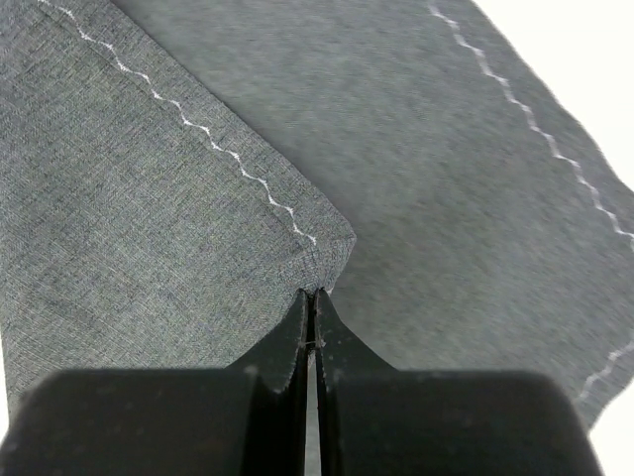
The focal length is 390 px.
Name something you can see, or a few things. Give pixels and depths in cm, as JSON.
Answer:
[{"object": "napkin", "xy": [179, 208], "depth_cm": 21.8}]

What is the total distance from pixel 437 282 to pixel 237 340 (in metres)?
0.122

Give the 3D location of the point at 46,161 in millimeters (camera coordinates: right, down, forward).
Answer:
(-149, -43, 213)

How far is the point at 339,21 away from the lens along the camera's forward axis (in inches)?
8.67

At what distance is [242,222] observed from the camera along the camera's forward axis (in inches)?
8.68

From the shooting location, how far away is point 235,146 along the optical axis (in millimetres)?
220

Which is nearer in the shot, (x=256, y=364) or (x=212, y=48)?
(x=256, y=364)

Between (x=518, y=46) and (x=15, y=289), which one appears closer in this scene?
(x=15, y=289)

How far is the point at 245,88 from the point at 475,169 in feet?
0.473

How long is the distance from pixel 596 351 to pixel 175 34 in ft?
1.024

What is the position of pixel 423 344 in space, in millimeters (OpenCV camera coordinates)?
(63, 62, 226)

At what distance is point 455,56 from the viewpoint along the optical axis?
231 mm

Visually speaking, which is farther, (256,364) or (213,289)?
(213,289)

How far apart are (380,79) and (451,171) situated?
0.223 feet

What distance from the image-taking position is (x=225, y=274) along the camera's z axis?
0.221m

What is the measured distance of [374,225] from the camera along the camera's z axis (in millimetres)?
229

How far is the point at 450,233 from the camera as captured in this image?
0.757 feet

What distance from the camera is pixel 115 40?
8.31 inches
